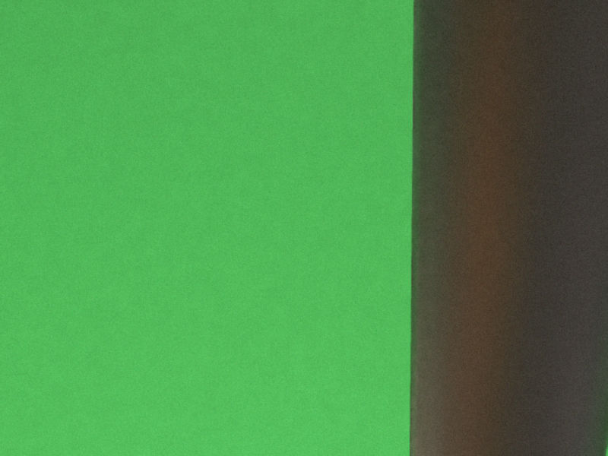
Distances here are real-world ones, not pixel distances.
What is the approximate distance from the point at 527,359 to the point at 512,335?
12mm

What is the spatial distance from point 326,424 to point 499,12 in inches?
61.45

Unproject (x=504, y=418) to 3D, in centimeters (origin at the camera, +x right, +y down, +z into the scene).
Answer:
(6.8, 6.5, 43.1)

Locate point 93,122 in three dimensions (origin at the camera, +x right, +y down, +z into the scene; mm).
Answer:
(-387, -193, 2310)

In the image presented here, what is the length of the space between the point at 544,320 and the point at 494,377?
1.23 inches

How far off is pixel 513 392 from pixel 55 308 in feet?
5.281

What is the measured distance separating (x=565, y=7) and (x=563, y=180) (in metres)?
0.057

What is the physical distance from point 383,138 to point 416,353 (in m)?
1.936

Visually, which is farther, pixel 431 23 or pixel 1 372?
pixel 1 372

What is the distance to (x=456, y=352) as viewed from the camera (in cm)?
42.2

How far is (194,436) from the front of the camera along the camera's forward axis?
1.811 metres

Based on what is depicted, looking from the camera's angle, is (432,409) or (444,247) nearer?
(444,247)

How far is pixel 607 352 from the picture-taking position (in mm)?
424

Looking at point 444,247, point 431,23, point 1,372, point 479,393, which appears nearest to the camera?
point 431,23

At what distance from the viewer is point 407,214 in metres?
2.219

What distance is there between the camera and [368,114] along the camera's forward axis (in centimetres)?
242.2

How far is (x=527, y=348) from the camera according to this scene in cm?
40.8

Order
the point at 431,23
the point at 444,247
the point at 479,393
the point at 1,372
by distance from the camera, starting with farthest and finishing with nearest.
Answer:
1. the point at 1,372
2. the point at 479,393
3. the point at 444,247
4. the point at 431,23

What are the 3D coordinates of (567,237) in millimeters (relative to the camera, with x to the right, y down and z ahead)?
(79, 3, 377)

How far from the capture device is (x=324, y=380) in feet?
6.287

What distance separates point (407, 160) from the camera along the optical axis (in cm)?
233.1

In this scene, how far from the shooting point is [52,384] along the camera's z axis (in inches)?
72.92
